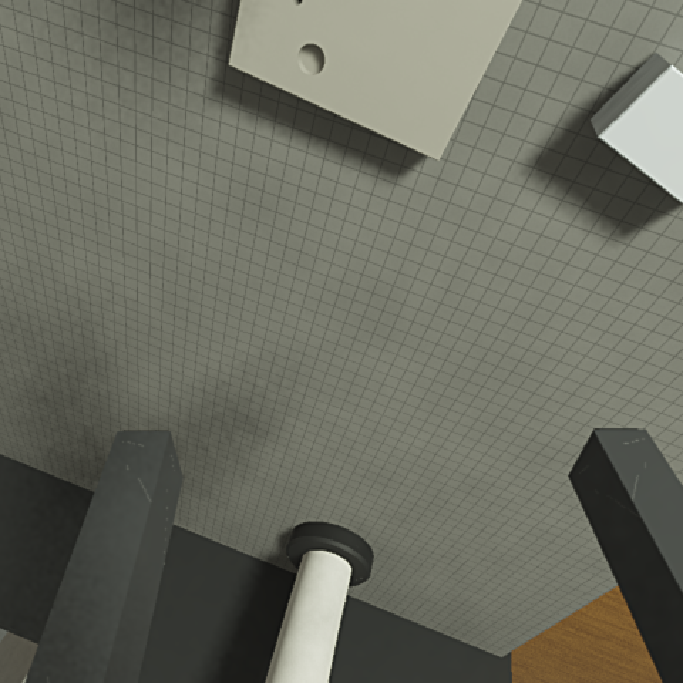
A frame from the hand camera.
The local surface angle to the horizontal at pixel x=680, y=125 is 0°.
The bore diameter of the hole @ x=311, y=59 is 13mm.
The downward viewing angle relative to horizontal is 49°.
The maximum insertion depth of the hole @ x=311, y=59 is 5mm.
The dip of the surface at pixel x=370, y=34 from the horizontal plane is 0°.
